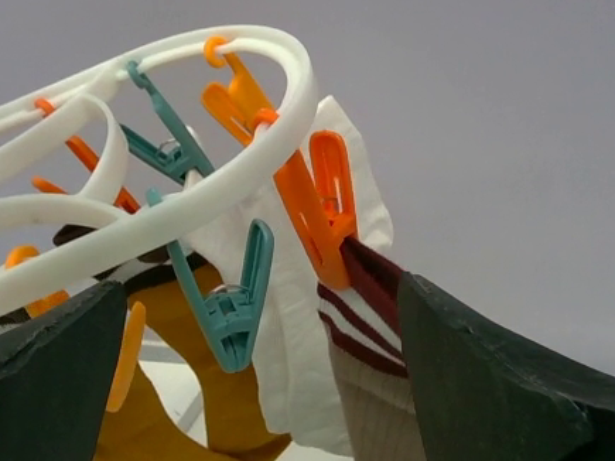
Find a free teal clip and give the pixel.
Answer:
(235, 293)

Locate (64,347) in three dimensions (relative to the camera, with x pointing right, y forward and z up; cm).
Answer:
(-4.7, 10.6, -2.3)

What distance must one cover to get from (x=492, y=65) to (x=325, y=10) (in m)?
0.12

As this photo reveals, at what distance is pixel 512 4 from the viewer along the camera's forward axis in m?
0.34

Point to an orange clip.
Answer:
[320,208]

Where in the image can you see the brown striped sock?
(369, 441)

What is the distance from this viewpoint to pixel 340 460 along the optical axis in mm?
525

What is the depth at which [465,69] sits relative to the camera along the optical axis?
372 mm

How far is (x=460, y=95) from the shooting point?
0.39m

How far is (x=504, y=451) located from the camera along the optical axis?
0.08m

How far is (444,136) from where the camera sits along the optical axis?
0.41m

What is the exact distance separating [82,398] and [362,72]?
1.091ft

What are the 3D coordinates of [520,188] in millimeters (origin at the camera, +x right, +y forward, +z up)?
(154, 411, 30)

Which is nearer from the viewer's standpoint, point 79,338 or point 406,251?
point 79,338

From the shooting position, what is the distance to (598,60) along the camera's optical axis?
34.0 cm

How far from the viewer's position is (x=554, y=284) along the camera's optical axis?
460 mm

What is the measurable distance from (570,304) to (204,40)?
37.8cm

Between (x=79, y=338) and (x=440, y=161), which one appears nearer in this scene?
(x=79, y=338)

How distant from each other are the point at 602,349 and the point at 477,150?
22.5 cm

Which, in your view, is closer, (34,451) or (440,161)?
(34,451)
